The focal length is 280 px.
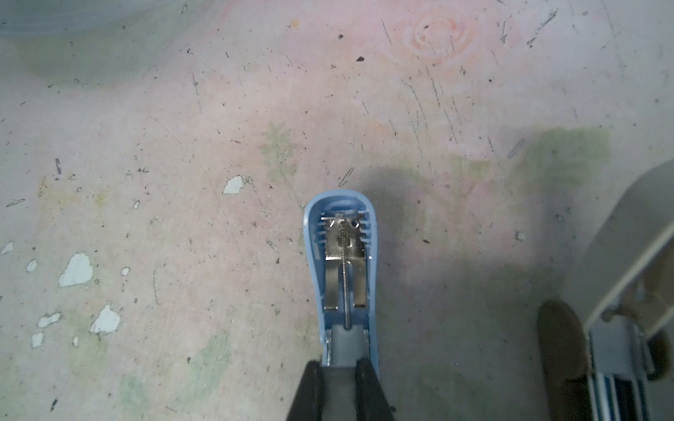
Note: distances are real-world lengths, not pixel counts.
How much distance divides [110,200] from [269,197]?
10.0cm

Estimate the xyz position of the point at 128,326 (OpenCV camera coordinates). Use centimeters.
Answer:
(-10.9, 5.7, 14.3)

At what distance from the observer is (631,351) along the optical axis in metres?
0.097

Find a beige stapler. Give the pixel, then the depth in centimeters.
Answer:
(638,257), 7.5 centimeters

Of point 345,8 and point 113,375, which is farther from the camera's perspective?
point 345,8

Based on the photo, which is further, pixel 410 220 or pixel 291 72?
pixel 291 72

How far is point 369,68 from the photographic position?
16.3cm

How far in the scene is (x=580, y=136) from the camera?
0.137 m

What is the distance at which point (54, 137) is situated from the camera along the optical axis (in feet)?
0.601

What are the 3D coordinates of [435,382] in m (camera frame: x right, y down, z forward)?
(0.042, 0.069, 0.118)

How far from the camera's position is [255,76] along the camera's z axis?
0.173m

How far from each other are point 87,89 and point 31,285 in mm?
122

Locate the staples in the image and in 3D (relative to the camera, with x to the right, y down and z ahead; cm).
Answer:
[340,388], at (0.1, 4.9, 8.0)

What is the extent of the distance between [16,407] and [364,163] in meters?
0.216

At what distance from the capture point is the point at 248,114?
0.545 ft

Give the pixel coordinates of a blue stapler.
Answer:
(340, 265)

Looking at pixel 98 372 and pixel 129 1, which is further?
pixel 129 1

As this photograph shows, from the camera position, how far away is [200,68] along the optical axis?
0.592ft

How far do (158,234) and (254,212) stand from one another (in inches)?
2.25

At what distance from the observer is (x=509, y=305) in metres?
0.122
